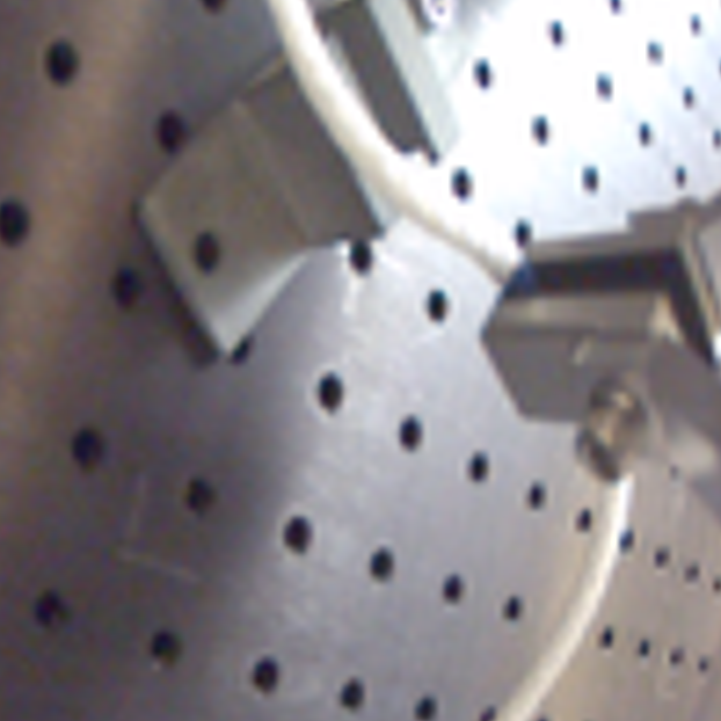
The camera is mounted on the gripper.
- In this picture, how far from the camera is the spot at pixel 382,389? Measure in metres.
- 0.18 m
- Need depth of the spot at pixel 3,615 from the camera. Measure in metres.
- 0.13 m
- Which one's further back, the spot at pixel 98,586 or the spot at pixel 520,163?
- the spot at pixel 520,163
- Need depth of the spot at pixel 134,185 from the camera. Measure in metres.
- 0.14 m
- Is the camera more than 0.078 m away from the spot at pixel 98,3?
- yes
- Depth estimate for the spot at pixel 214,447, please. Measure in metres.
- 0.15 m
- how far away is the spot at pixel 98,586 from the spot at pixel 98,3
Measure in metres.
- 0.08 m
